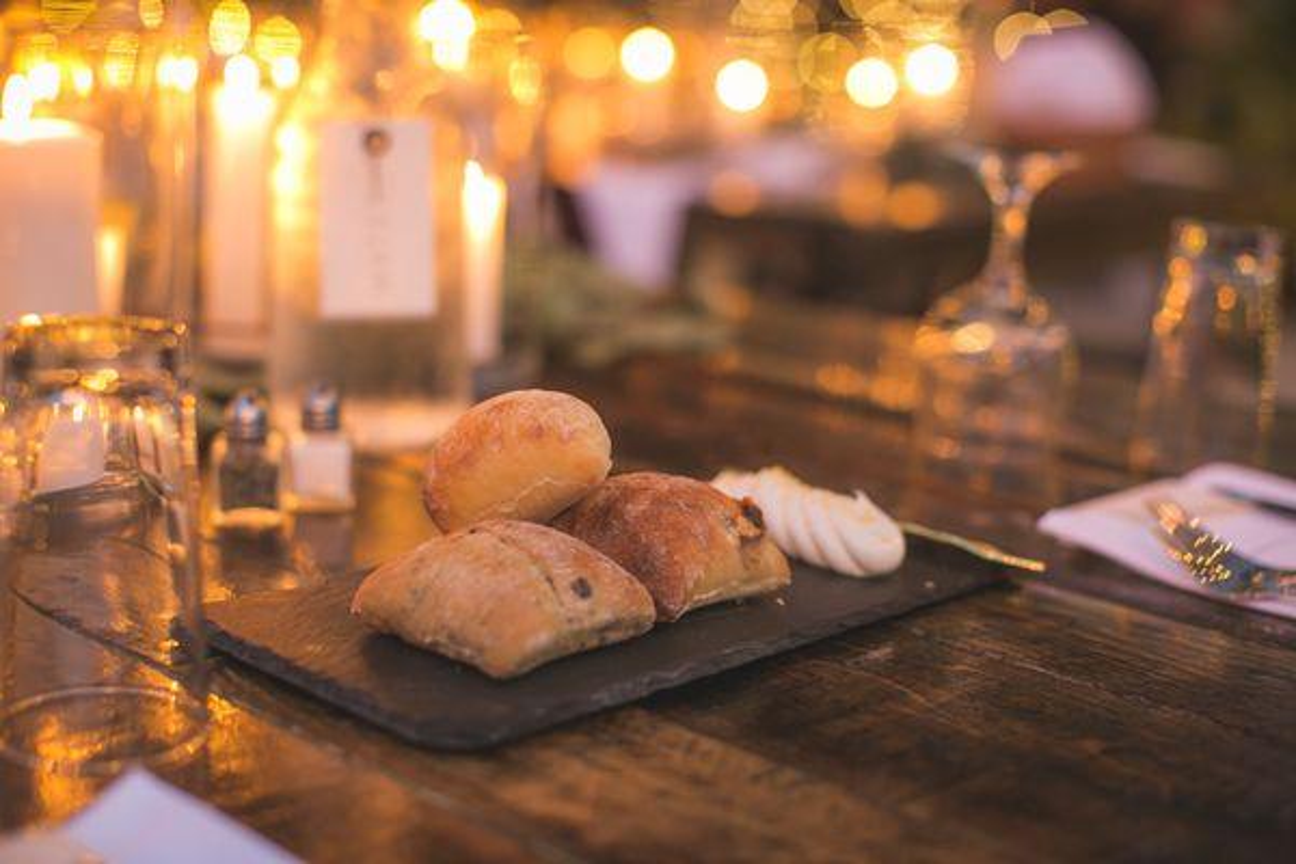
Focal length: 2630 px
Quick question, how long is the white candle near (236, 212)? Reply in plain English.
Roughly 16 cm.
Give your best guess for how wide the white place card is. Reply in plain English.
My estimate is 5 cm.
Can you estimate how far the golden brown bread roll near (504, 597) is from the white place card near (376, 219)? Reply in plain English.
38 cm or so.
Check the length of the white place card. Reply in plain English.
It measures roughly 10 cm.
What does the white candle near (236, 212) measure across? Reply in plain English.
Around 3 cm, I'd say.
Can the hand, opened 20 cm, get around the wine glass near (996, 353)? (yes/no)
yes
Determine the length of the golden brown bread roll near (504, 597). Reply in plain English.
Approximately 11 cm.
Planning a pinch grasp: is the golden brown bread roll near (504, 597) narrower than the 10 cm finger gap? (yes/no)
yes
